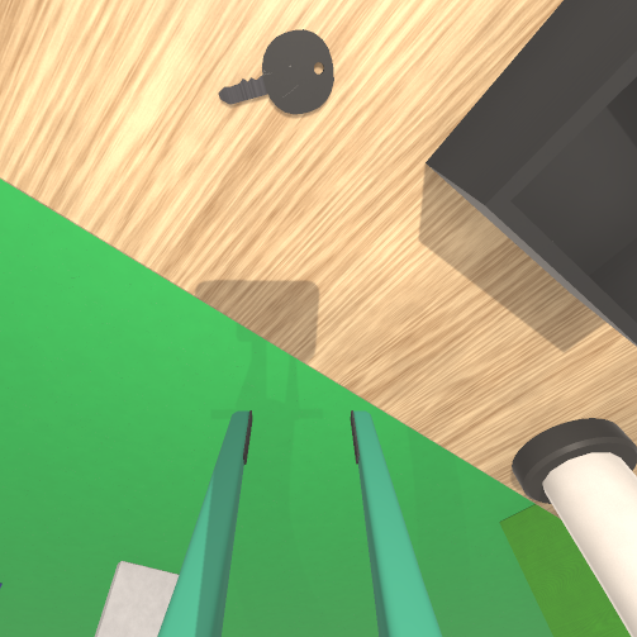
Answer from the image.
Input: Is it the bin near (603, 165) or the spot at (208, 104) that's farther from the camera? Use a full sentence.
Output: When the bin near (603, 165) and the spot at (208, 104) are compared by camera distance, the farther is the bin near (603, 165).
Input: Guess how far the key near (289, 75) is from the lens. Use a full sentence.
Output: Along the camera's viewing axis, the key near (289, 75) is 13.9cm out.
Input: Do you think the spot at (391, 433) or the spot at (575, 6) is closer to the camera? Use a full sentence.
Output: Between the spot at (391, 433) and the spot at (575, 6), the one more in the foreground is the spot at (575, 6).
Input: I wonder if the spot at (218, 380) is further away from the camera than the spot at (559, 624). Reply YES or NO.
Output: NO.
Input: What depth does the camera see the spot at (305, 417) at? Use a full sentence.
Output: Relative to the camera, the spot at (305, 417) sits at a depth of 140.7cm.
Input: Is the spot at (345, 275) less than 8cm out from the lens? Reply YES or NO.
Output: NO.
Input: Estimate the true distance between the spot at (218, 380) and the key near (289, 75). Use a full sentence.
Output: A string stretched from the spot at (218, 380) to the key near (289, 75) would measure 120.5cm.
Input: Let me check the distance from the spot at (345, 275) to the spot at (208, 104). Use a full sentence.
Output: The vector from the spot at (345, 275) to the spot at (208, 104) has a length of 10.1cm.
